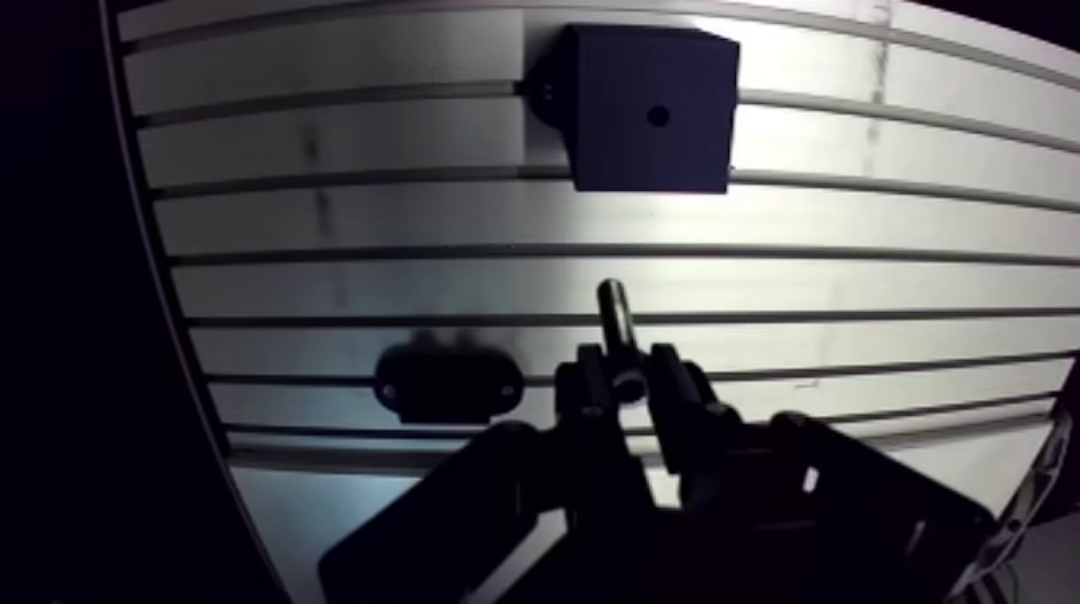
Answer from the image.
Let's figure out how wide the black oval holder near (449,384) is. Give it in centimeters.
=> 5.9
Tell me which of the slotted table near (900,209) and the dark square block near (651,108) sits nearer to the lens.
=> dark square block
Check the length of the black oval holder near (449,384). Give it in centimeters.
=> 10.4
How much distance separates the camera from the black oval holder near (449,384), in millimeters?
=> 415
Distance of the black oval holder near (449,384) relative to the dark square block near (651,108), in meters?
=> 0.231
